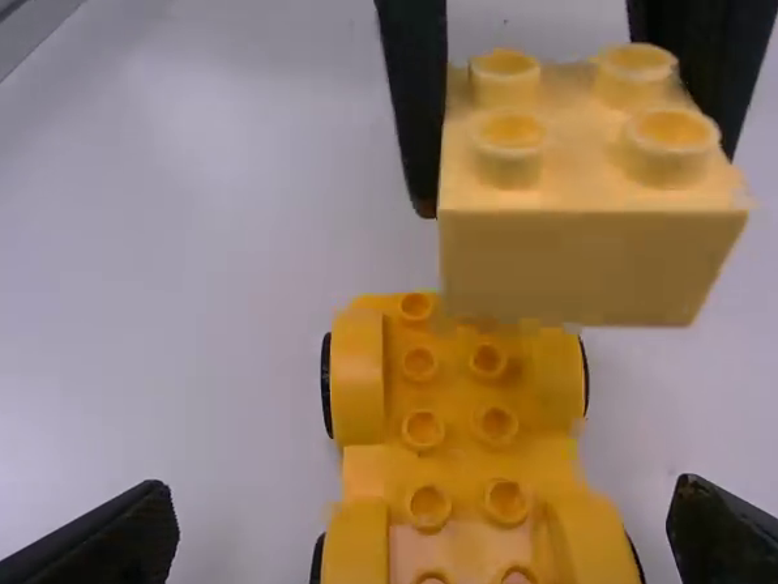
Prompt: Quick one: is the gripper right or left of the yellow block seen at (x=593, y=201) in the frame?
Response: Left

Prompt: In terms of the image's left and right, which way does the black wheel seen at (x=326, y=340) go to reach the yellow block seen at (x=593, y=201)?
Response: Right

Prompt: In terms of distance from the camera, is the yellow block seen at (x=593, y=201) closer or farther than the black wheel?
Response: Closer

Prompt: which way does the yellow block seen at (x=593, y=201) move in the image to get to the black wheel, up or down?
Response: Down

